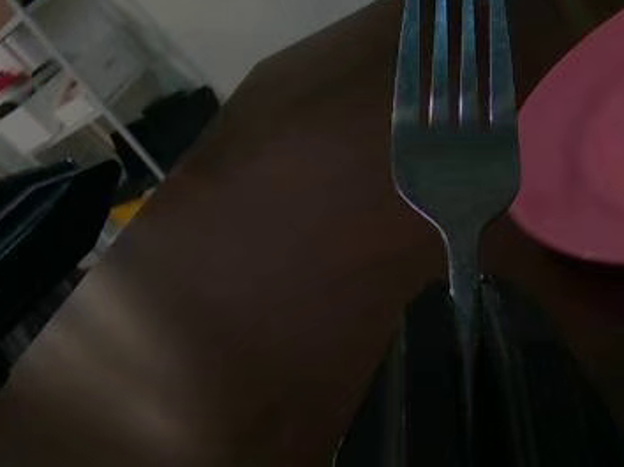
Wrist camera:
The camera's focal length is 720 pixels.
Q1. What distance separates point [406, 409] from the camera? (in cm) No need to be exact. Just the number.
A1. 8

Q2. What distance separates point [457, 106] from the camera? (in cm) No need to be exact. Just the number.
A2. 13

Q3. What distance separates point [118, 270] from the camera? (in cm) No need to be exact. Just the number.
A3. 69

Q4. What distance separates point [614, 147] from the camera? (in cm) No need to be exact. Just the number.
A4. 30

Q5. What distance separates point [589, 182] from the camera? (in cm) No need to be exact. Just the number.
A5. 29

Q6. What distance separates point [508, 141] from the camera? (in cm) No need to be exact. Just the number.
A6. 12

